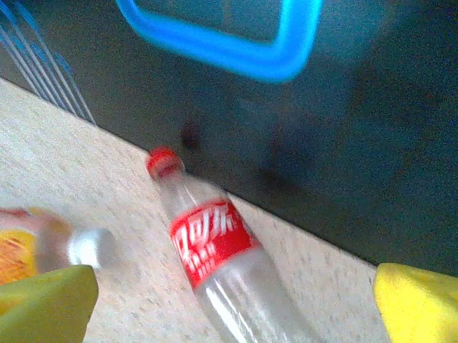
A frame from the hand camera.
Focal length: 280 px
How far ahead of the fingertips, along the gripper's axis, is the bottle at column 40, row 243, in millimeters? Close to 84mm.
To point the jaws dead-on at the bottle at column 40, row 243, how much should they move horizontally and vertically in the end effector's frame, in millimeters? Move 135mm to the left and 57mm down.
